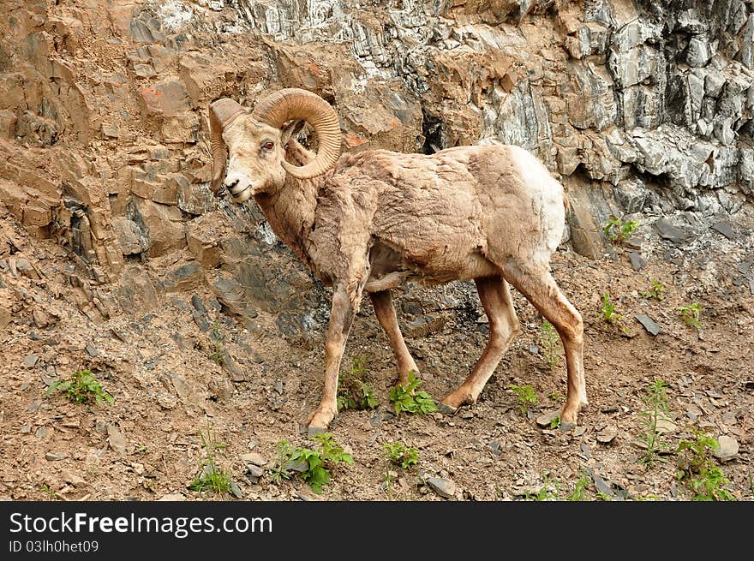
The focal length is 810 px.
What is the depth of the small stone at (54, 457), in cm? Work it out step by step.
Edges: (45, 455), (66, 457)
Physical size ≈ 18.9 cm
Size in pixels = √((66 - 45)² + (457 - 455)²) = 21 px
Distance = focal length × physical size / size in pixels = 810 × 18.9 / 21 = 729.0 cm
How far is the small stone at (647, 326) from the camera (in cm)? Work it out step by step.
Edges: (637, 314), (657, 335)
Physical size ≈ 37.0 cm
Size in pixels = √((657 - 637)² + (335 - 314)²) = 29 px
Distance = focal length × physical size / size in pixels = 810 × 37.0 / 29 = 1033.4 cm
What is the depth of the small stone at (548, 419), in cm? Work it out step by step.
Edges: (535, 419), (560, 419)
Physical size ≈ 26.7 cm
Size in pixels = 560 - 535 = 25 px
Distance = focal length × physical size / size in pixels = 810 × 26.7 / 25 = 865.1 cm
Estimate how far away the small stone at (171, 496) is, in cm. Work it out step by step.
Edges: (158, 498), (186, 498)
Physical size ≈ 24.0 cm
Size in pixels = 186 - 158 = 28 px
Distance = focal length × physical size / size in pixels = 810 × 24.0 / 28 = 694.3 cm
